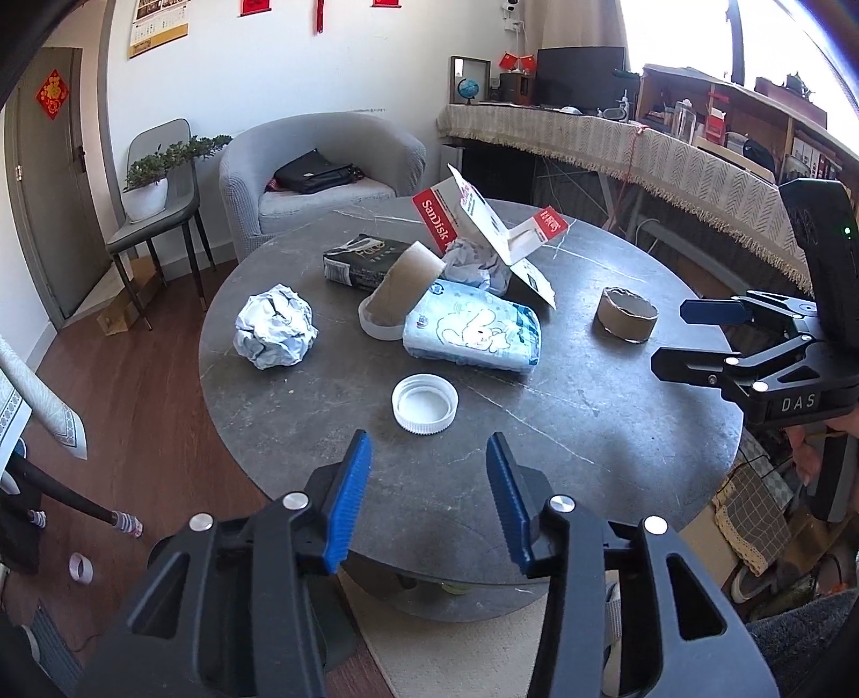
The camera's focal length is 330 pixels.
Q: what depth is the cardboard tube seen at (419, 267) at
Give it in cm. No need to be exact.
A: 17
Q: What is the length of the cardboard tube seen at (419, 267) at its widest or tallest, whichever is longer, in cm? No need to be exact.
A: 5
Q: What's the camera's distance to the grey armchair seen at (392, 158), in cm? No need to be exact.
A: 102
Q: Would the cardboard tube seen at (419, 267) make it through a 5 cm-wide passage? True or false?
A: true
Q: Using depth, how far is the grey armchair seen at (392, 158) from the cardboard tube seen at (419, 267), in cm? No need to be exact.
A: 109
